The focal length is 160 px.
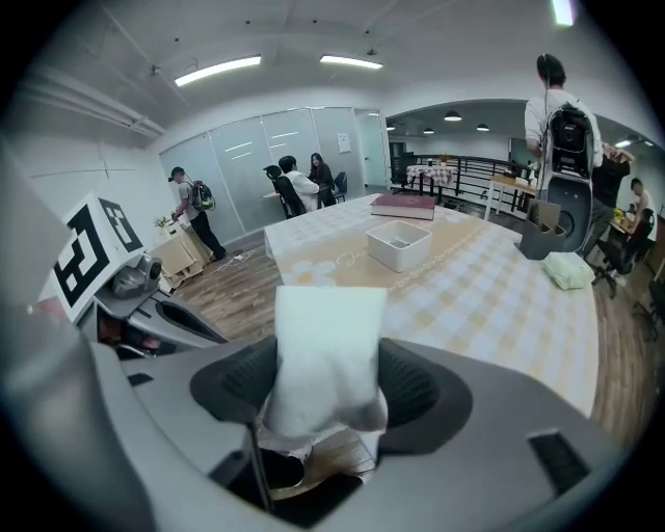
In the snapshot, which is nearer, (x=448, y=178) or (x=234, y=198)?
(x=448, y=178)

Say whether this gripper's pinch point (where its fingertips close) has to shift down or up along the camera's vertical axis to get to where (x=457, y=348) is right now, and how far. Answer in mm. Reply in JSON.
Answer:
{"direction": "down", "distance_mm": 78}

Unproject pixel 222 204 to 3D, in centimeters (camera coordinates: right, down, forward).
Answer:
(-219.7, -120.6, 268.5)

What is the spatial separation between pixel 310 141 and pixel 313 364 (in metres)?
3.97

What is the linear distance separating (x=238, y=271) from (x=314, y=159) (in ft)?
7.67

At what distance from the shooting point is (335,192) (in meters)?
2.84

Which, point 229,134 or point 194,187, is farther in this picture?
point 229,134

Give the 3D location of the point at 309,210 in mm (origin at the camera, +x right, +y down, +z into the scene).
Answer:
(-294, -698, 1973)

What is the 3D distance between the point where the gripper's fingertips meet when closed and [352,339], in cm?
3.1

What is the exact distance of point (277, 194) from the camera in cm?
254.1

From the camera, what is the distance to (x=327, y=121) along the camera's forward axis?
9.298 ft

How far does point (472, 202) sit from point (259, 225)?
4.67 m

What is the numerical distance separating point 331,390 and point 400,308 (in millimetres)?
238

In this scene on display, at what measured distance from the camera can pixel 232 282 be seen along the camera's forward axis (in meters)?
1.82

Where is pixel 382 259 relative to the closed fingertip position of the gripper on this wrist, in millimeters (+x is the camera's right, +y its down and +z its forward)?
(135, -64, 272)

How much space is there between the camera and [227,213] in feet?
9.18

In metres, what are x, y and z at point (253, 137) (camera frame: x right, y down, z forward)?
(-1.549, -2.488, 2.399)

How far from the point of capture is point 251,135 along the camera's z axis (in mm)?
2368

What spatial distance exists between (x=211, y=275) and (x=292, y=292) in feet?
8.74

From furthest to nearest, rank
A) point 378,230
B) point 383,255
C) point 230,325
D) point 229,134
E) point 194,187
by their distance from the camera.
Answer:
point 229,134, point 194,187, point 230,325, point 378,230, point 383,255

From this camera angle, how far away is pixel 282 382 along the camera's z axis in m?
0.08

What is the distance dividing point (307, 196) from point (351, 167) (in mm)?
2480

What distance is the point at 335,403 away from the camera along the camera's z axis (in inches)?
2.83

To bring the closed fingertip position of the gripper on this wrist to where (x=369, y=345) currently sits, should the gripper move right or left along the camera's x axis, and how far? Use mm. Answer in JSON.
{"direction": "right", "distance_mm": 29}

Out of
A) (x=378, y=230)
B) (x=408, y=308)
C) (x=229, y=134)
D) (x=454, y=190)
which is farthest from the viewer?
(x=454, y=190)

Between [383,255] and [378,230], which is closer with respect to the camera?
[383,255]

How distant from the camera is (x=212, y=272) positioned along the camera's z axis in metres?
2.13
